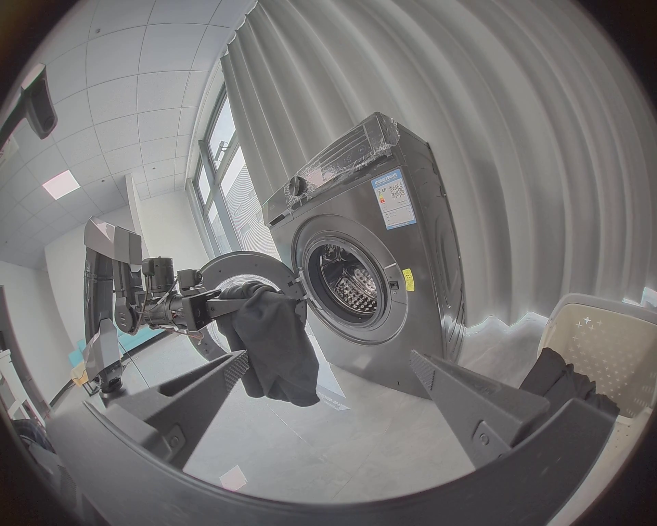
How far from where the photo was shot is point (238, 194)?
216.3 cm

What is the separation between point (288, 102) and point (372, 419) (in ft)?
5.24

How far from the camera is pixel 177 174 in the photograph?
258.5 centimetres

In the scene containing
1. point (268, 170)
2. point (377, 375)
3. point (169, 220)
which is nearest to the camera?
point (377, 375)

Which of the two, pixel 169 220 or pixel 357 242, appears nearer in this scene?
pixel 357 242

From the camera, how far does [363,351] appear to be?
59.6 centimetres

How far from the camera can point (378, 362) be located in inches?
22.14

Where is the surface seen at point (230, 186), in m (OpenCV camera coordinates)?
(-1.424, -1.092, 2.234)

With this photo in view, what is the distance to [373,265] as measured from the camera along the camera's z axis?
44.0 centimetres

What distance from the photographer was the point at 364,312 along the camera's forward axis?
630mm

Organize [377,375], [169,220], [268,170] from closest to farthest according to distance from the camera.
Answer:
[377,375], [268,170], [169,220]

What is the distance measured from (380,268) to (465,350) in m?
0.59

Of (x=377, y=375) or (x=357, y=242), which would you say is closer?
(x=357, y=242)

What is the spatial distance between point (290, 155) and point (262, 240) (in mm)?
1396

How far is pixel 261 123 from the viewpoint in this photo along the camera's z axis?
1034 millimetres

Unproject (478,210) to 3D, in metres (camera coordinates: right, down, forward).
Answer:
(0.591, -0.207, 0.560)

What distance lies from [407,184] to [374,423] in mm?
714

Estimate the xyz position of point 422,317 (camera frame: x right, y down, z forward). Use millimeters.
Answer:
(220, 129, 383)

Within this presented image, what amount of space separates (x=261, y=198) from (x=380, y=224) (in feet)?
4.00

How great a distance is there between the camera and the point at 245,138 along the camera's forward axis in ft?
3.81

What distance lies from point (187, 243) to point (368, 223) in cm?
415.3

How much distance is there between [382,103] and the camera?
0.60m

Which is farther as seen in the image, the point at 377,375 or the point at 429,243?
the point at 377,375
